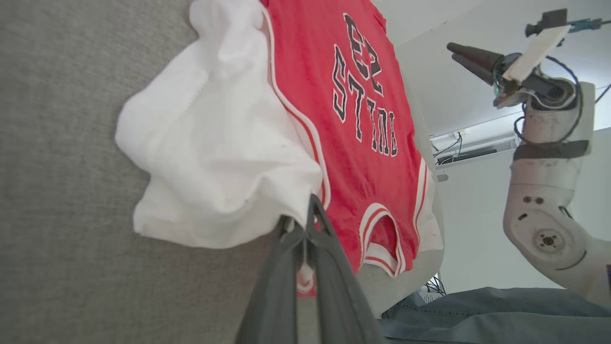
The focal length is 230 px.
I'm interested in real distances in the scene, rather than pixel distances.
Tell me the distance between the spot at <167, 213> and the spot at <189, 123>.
Approx. 3.9 cm.

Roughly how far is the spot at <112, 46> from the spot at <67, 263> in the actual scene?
Approx. 8.7 cm.

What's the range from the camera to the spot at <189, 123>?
Approx. 10.2 cm.

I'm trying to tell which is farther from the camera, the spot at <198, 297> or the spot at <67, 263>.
The spot at <198, 297>.

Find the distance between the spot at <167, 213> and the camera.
Approx. 9.8 cm.

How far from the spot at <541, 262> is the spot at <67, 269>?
Approx. 49.0 cm.

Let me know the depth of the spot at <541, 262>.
Approx. 31.3 cm.

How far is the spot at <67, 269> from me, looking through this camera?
Approx. 8.2 cm.

